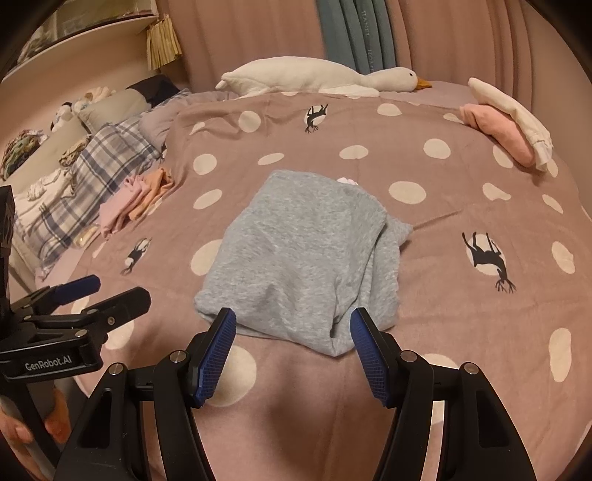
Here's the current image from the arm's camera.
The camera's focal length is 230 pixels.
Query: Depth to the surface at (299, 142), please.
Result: Around 538 millimeters.
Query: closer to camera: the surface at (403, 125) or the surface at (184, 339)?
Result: The surface at (184, 339).
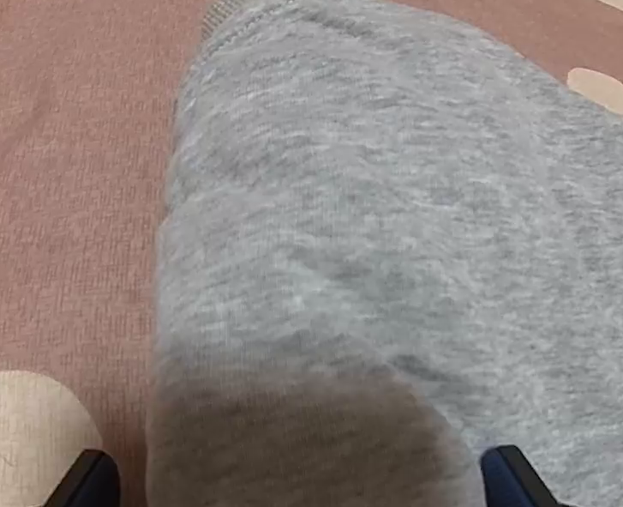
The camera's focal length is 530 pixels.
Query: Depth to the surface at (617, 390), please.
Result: Around 123 millimeters.
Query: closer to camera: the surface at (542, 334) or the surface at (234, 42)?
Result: The surface at (542, 334).
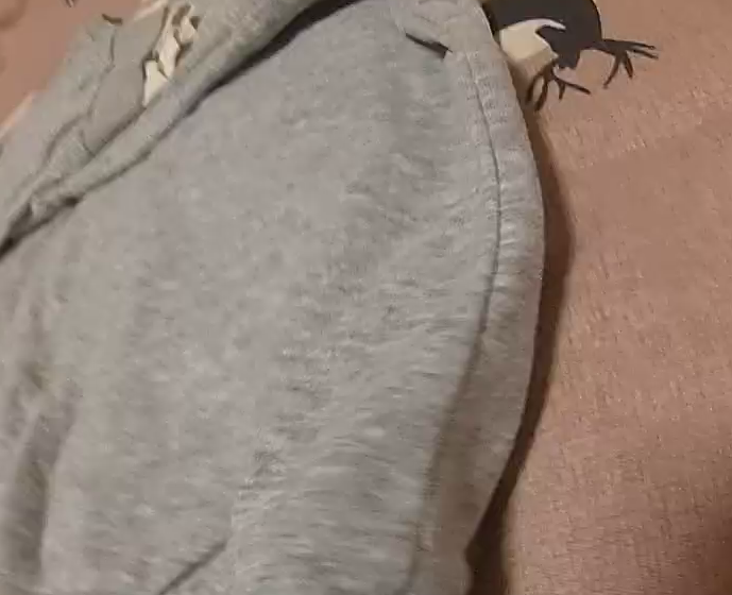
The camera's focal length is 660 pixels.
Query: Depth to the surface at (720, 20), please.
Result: Around 143 millimeters.
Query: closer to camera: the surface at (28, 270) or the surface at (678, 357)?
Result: The surface at (678, 357).
